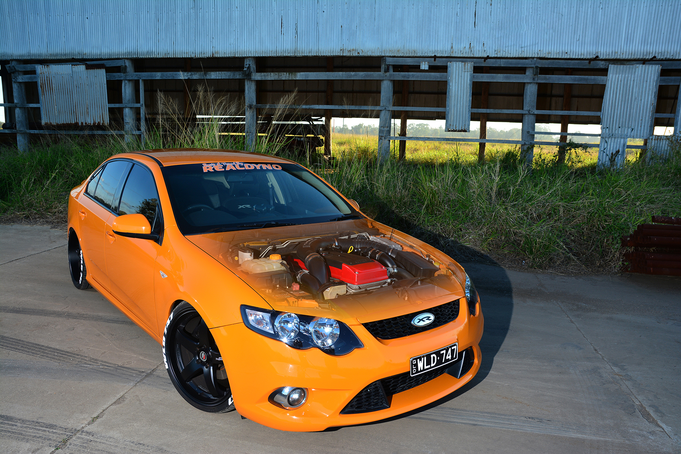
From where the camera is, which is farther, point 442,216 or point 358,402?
point 442,216

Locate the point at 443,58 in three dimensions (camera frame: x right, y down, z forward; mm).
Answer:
(2406, -3942, 10711)

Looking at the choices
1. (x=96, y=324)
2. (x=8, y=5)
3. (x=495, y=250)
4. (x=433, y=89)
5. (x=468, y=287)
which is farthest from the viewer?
(x=433, y=89)

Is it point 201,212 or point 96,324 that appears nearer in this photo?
point 201,212

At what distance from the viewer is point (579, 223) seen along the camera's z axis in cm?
610

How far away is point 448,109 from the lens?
10938 millimetres

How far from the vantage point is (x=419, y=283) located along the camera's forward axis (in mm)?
2633

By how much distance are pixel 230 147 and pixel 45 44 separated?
26.9 ft

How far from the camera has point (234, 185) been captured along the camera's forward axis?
141 inches

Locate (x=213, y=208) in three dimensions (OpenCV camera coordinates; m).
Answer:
(-0.90, -0.13, 3.27)

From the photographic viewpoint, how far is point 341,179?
7184 mm

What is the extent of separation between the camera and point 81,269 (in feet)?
14.3

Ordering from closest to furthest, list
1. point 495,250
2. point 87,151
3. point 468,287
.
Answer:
1. point 468,287
2. point 495,250
3. point 87,151

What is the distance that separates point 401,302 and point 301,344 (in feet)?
1.89

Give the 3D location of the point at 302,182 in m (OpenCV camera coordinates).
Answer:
(-0.33, -0.38, 3.91)

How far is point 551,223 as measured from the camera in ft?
19.9

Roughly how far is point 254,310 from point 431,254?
1.44 meters

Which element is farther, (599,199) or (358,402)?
(599,199)

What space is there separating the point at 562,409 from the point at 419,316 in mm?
1190

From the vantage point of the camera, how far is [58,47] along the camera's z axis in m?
11.9

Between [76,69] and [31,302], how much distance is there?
10425 mm

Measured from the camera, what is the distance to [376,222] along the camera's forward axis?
370 cm

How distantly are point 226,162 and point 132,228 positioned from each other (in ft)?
3.24
